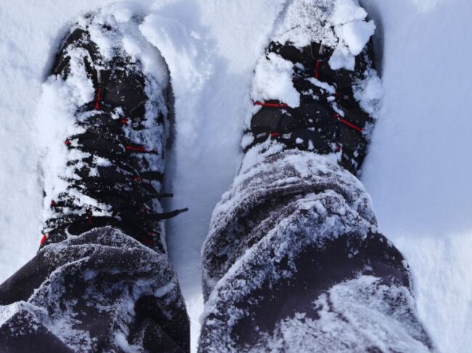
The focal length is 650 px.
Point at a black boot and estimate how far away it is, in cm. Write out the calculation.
Pixel: (106, 130)
Endpoints: (104, 224), (106, 8)
Apparent size = √((106 − 104)² + (224 − 8)²) = 216 px
True size ≈ 19.0 cm
Depth = focal length × true size ÷ apparent size = 650 × 19.0 ÷ 216 = 57.2 cm
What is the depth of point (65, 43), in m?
0.58
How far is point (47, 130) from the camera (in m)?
0.57
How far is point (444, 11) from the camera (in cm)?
55.8
